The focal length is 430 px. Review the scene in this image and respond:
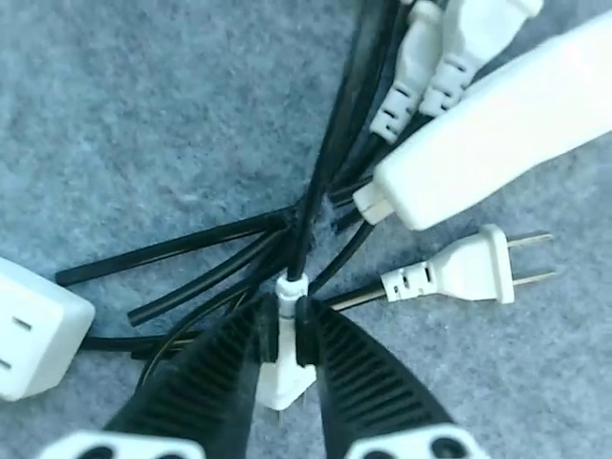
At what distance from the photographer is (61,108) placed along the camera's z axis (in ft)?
0.442

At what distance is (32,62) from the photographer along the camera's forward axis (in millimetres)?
133

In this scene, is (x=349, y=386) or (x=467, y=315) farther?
(x=467, y=315)

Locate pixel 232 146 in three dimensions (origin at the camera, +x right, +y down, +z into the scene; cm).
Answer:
(-2.7, -2.6, 13.6)

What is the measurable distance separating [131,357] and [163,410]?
68 mm

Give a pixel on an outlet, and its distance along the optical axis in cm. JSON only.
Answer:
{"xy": [28, 330], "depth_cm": 12.0}

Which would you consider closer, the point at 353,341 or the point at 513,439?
the point at 353,341

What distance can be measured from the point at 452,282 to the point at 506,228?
2.7cm

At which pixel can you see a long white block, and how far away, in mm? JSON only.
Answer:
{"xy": [498, 124], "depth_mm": 113}

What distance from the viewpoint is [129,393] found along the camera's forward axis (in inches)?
5.75

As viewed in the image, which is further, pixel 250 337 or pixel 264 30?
pixel 264 30

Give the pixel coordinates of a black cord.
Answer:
[326,163]

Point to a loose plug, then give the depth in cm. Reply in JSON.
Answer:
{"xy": [468, 271], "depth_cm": 13.2}

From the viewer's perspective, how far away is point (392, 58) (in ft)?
0.433

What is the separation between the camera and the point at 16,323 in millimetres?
120

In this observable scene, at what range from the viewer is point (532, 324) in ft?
0.469

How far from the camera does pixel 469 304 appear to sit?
0.467 feet

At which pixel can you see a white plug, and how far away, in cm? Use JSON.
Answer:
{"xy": [285, 374], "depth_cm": 12.6}

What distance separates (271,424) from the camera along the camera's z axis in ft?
0.480

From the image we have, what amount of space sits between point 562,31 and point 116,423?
158mm

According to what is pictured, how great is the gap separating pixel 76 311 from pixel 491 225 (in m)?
0.128

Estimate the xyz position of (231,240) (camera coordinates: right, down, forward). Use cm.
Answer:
(-2.8, 0.3, 14.0)
